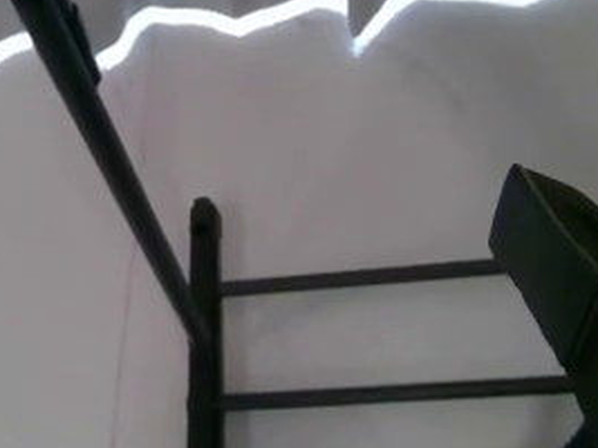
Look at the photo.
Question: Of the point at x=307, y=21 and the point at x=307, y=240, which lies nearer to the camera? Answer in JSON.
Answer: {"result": "point at x=307, y=240"}

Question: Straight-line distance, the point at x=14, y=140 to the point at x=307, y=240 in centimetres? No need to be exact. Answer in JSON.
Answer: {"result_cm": 46}

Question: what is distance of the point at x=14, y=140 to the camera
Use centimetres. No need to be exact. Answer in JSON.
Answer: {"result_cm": 102}

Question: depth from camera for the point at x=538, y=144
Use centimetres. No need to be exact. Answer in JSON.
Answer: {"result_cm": 97}

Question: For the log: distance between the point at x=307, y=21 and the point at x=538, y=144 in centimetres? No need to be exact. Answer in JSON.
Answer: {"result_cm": 37}

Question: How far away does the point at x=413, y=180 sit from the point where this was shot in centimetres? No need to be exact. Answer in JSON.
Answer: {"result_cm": 95}

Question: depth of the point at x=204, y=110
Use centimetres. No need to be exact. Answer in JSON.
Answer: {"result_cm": 103}

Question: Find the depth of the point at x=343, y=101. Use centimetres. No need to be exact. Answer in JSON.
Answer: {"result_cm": 102}

